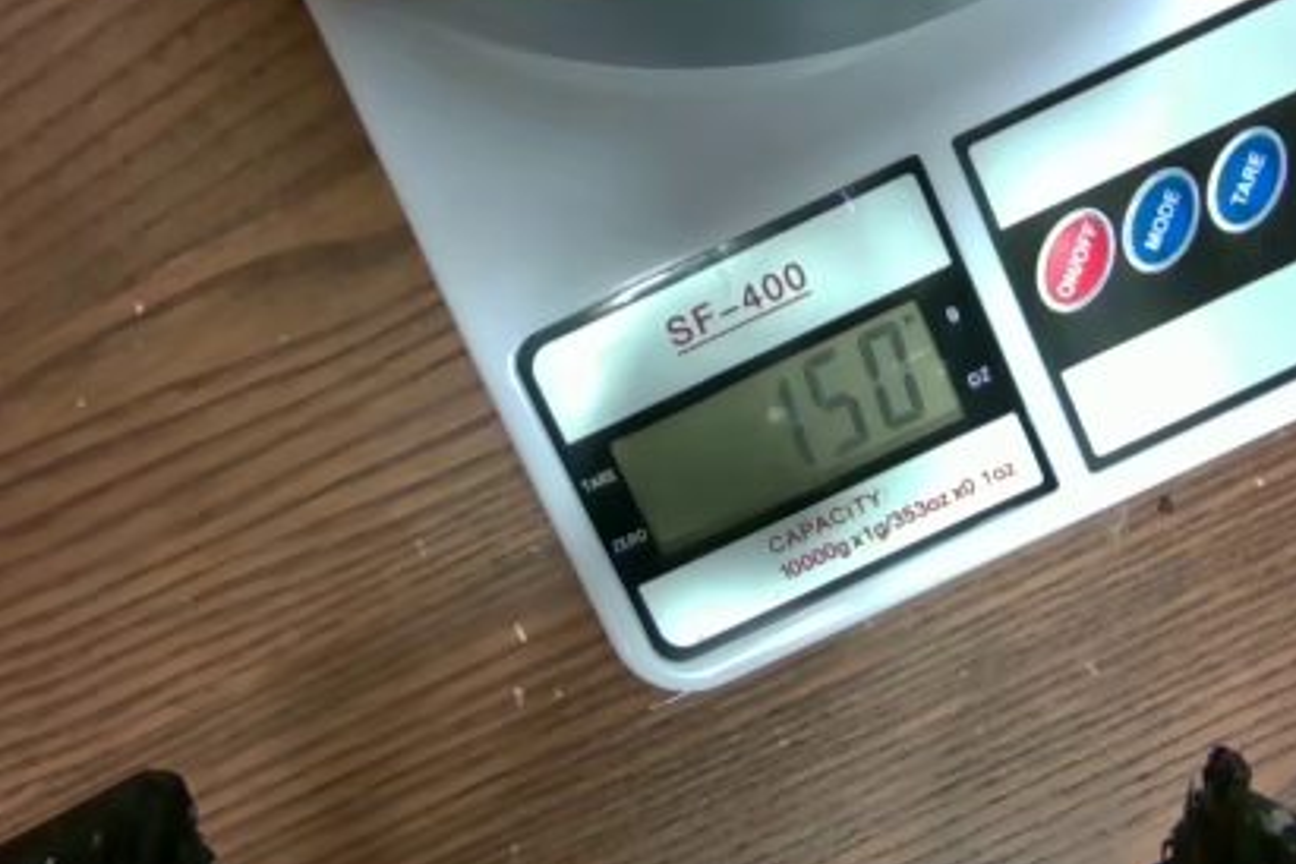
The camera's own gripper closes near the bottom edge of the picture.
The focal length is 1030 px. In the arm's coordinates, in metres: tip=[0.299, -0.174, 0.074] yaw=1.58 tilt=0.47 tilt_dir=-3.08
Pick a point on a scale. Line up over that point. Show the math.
Scale: pixel (887, 291)
Spot straight below the gripper: (713, 692)
Gap right in the picture ≈ 0.026 m
Gap up in the picture ≈ 0.063 m
Picture right, in the arm's axes = (cos(yaw), sin(yaw)) = (cos(1.58), sin(1.58)) = (-0.009, 1.000)
Picture up, in the arm's axes = (-sin(yaw), cos(yaw)) = (-1.000, -0.009)
Move = gap right × picture right + gap up × picture up = 0.026 × (-0.009, 1.000) + 0.063 × (-1.000, -0.009) = (-0.063, 0.025) m
Goal = tip + move = (0.299, -0.174) + (-0.063, 0.025) = (0.236, -0.149) m
Length of the move = √((-0.063)² + 0.025²) = 0.068 m
Lined up already (within 0.02 m)? 0.068 ≥ 0.02, so no
